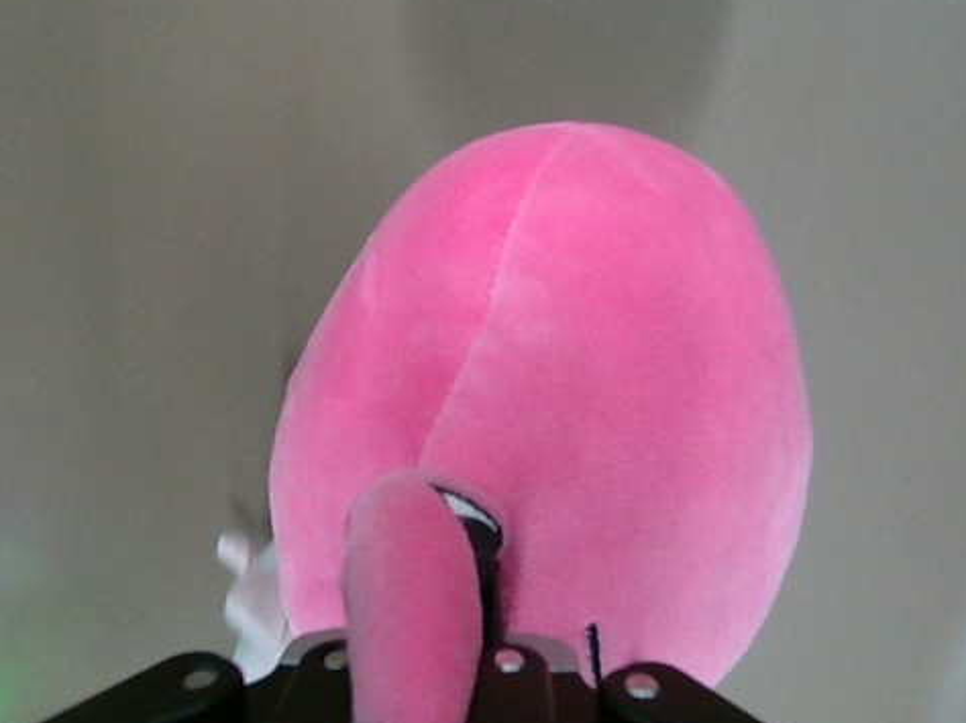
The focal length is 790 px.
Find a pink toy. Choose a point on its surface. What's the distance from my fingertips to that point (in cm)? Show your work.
Where the fingertips would meet: pixel (442, 637), depth ≈ 16.4 cm
Pink toy: pixel (553, 341), depth ≈ 16.9 cm
Ahead = object depth − fingertip depth = 16.9 − 16.4 = 0.5 cm
Right of the fingertips ≈ 2.3 cm
Down from the fingertips ≈ -6.2 cm
Total distance = √(ahead² + right² + down²) = √(0.5² + 2.3² + (-6.2)²) = 6.6 cm
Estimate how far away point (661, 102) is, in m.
0.422
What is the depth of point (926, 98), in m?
0.400
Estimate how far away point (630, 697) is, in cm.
11.0
